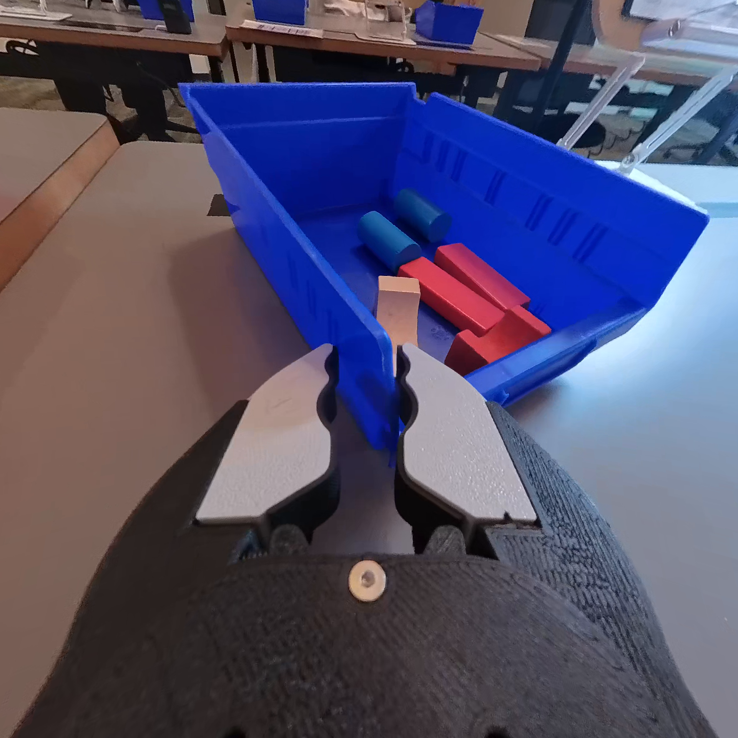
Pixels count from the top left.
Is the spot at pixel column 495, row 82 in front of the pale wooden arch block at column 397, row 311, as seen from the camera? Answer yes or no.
No.

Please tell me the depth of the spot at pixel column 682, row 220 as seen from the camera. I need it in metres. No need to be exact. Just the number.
0.18

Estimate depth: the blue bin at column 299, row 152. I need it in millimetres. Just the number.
282

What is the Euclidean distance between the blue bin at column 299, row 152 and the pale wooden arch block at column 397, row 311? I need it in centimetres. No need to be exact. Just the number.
19

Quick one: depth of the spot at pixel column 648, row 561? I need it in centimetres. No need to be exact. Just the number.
15

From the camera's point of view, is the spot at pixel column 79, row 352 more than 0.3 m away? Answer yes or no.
No.

